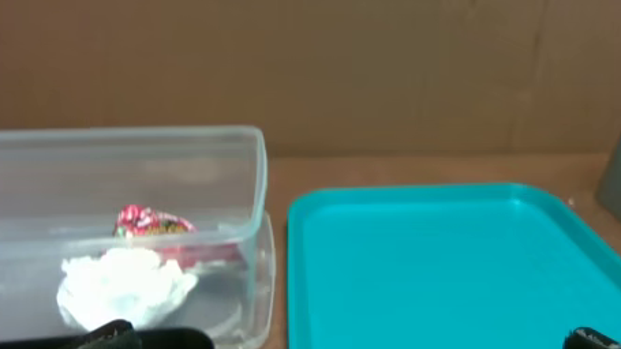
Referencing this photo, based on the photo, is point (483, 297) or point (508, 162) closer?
point (483, 297)

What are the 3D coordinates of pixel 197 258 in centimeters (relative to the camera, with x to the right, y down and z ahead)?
(-6.9, 5.2, 27.8)

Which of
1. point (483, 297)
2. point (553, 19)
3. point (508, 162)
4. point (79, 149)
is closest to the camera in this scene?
point (483, 297)

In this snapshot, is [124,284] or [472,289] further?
[472,289]

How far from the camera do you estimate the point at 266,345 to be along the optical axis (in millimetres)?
326

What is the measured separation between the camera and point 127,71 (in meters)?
0.58

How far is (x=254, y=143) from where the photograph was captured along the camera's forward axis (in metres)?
0.42

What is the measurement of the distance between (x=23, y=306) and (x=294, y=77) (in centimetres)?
38.2

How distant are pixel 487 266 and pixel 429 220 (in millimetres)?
90

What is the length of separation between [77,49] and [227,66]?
178 mm

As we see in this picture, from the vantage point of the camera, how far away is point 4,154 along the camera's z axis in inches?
16.56

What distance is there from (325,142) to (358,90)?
8.6 centimetres

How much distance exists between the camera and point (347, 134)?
2.043 ft

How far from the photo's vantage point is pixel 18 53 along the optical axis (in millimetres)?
572

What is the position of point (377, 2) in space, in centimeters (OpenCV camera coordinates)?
(8.3, -21.2, 54.6)

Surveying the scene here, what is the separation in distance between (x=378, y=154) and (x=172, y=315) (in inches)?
15.26

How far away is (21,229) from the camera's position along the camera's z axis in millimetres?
452

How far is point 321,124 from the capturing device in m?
0.62

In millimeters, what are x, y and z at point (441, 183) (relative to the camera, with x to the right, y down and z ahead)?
(168, 11, 554)

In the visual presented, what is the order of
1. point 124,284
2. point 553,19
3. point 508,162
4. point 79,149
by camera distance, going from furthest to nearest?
point 508,162
point 553,19
point 79,149
point 124,284

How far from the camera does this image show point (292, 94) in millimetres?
597

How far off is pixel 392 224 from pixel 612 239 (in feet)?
0.77

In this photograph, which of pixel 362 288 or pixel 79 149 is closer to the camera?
pixel 362 288
